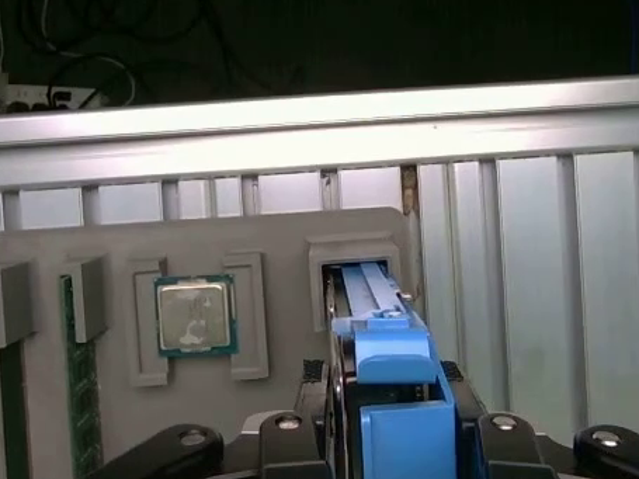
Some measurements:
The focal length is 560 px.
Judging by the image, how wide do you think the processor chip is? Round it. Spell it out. Four centimetres
